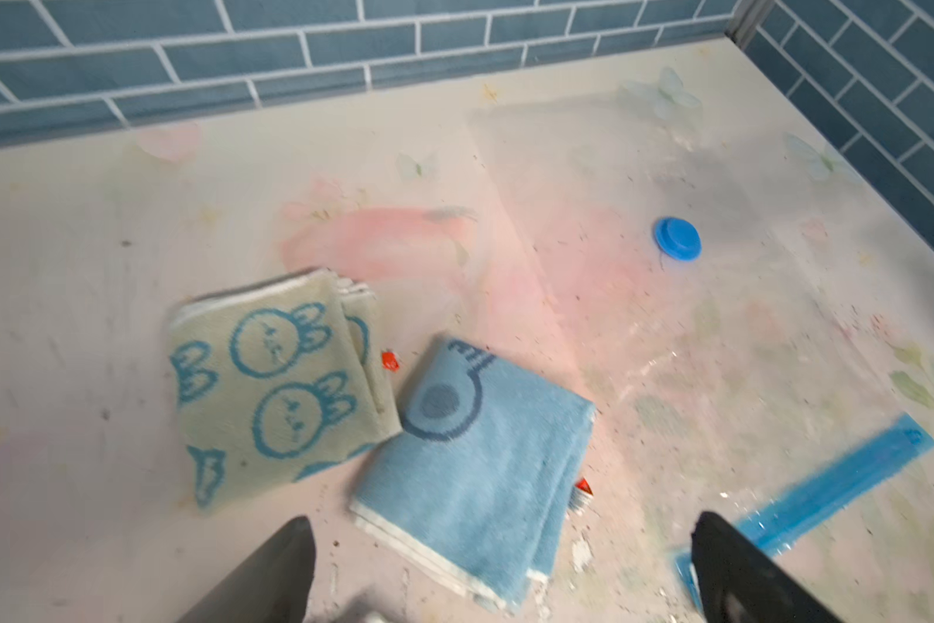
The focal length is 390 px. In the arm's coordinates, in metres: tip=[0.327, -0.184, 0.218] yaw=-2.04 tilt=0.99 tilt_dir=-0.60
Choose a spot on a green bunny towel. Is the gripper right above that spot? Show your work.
Green bunny towel: pixel (271, 348)
Spot straight below the gripper: (447, 526)
Offset right in the picture ≈ -0.133 m
Offset up in the picture ≈ 0.106 m
Picture right, in the arm's axes = (cos(yaw), sin(yaw)) = (cos(-2.04), sin(-2.04)) = (-0.452, -0.892)
Picture up, in the arm's axes = (-sin(yaw), cos(yaw)) = (0.892, -0.452)
Move = offset right × picture right + offset up × picture up = -0.133 × (-0.452, -0.892) + 0.106 × (0.892, -0.452) = (0.155, 0.071) m
New position = tip + move = (0.327, -0.184) + (0.155, 0.071) = (0.482, -0.113) m
Length of the move = √(0.155² + 0.071²) = 0.170 m
Lined up (within 0.02 m)? 0.170 ≥ 0.02, so no
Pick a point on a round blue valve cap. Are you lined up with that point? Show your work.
Round blue valve cap: pixel (677, 236)
Spot straight below the gripper: (447, 526)
Offset right in the picture ≈ 0.229 m
Offset up in the picture ≈ 0.253 m
Picture right, in the arm's axes = (cos(yaw), sin(yaw)) = (cos(-2.04), sin(-2.04)) = (-0.452, -0.892)
Picture up, in the arm's axes = (-sin(yaw), cos(yaw)) = (0.892, -0.452)
Move = offset right × picture right + offset up × picture up = 0.229 × (-0.452, -0.892) + 0.253 × (0.892, -0.452) = (0.122, -0.319) m
New position = tip + move = (0.327, -0.184) + (0.122, -0.319) = (0.449, -0.503) m
Length of the move = √(0.122² + (-0.319)²) = 0.342 m
Lined up (within 0.02 m)? 0.342 ≥ 0.02, so no
